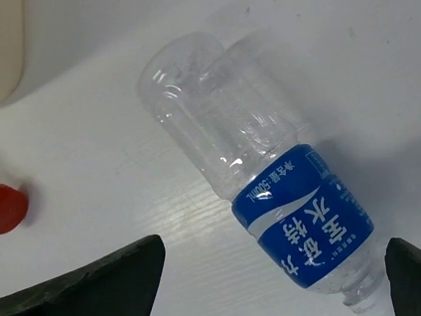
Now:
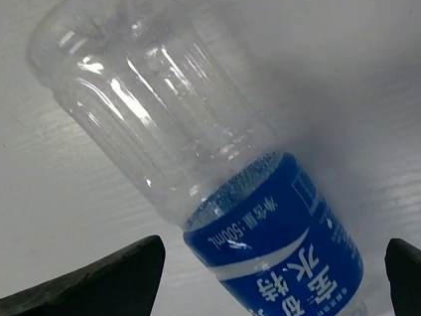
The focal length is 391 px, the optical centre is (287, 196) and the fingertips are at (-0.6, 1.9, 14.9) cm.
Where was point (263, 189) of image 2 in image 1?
[284, 157]
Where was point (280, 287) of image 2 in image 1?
[300, 230]
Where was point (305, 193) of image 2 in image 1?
[316, 163]
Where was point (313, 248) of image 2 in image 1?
[324, 200]
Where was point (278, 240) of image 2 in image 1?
[296, 193]
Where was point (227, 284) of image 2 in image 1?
[262, 241]
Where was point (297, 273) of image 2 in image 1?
[312, 218]
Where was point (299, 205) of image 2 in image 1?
[311, 169]
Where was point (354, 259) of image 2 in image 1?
[363, 217]
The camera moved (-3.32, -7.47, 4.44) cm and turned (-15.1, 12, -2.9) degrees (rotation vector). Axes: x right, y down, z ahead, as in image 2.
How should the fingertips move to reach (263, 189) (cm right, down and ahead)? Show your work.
In image 1: (284, 157)
Lens distortion: small
With the camera's turn undone = (284, 157) rotated by (15.1, -12, 2.9) degrees = (202, 42)
Shift in y = 42 - 189 = -147 px
Pixels from centre = 42 - 196 = -154 px
Depth = (focal length · move down - pixels from centre · move ahead) / shift = (391 · (-7.47) - (-154) · 4.44) / (-147) = (-2920.77 - (-683.76)) / (-147) = -2237.01 / (-147) = 15.2 cm
Right of the camera = (x - centre x) · depth / focal length = (263 - 287) · 15.2 / 391 = -0.9 cm
Down from the camera = (y - centre y) · depth / focal length = (189 - 196) · 15.2 / 391 = -0.3 cm
Offset = (right, down, depth) - fingertips = (-0.9, -0.3, 15.2) - (-0.6, 1.9, 14.9) = (-0.3, -2.2, 0.3) cm
Between the fingers? no
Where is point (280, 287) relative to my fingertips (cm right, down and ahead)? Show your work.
In image 1: (300, 230)
Lens distortion: small
With the camera's turn undone = (300, 230) rotated by (15.1, -12, 2.9) degrees = (217, 124)
Shift in y = 124 - 287 = -163 px
Pixels from centre = 124 - 196 = -72 px
Depth = (focal length · move down - pixels from centre · move ahead) / shift = (391 · (-7.47) - (-72) · 4.44) / (-163) = (-2920.77 - (-319.68)) / (-163) = -2601.09 / (-163) = 16.0 cm
Right of the camera = (x - centre x) · depth / focal length = (280 - 287) · 16.0 / 391 = -0.3 cm
Down from the camera = (y - centre y) · depth / focal length = (287 - 196) · 16.0 / 391 = 3.7 cm
Offset = (right, down, depth) - fingertips = (-0.3, 3.7, 16.0) - (-0.6, 1.9, 14.9) = (0.3, 1.8, 1.1) cm
Between the fingers? no
